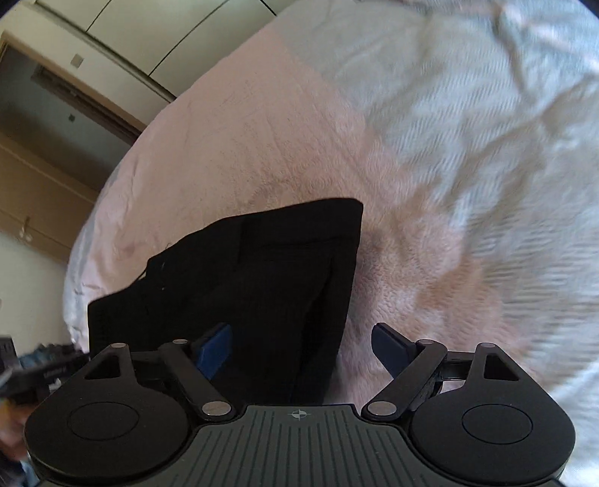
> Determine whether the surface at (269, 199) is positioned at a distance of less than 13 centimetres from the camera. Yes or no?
No
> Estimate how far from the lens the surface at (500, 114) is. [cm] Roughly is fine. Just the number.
20
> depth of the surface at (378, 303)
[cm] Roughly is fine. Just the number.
20
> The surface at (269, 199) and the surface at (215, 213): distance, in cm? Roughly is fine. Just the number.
10
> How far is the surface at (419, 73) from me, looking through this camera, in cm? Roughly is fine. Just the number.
26
